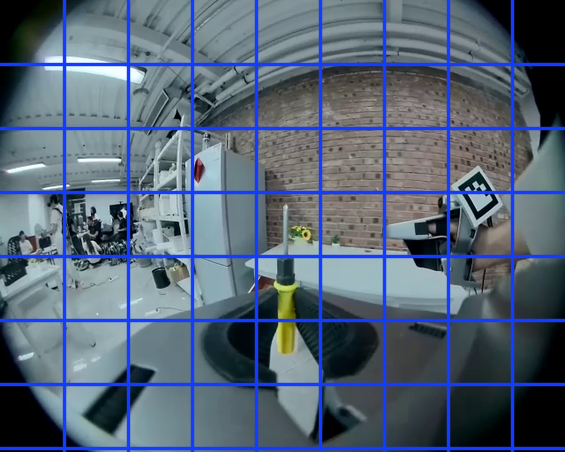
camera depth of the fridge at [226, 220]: 86 cm.
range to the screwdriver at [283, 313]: 11 cm.
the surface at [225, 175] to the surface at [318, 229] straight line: 86 cm.
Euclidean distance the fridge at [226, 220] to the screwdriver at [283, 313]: 85 cm.
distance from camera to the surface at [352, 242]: 103 cm.
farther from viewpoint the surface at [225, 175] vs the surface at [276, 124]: The surface at [276, 124].
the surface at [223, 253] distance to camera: 86 cm.
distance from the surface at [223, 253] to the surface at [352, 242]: 100 cm.
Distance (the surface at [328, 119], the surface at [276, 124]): 52 cm.
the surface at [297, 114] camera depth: 106 cm.
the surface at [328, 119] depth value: 95 cm.
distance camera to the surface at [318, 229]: 116 cm.
